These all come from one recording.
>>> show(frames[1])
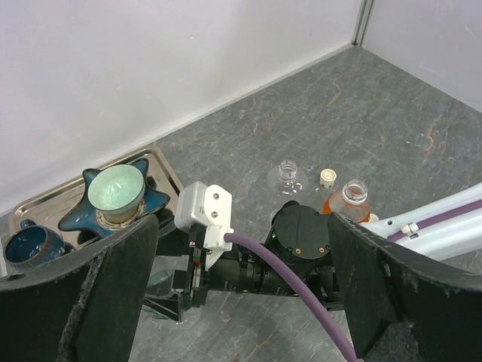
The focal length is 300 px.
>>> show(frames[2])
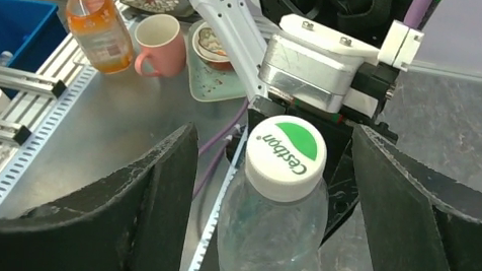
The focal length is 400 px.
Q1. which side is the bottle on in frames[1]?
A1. Right

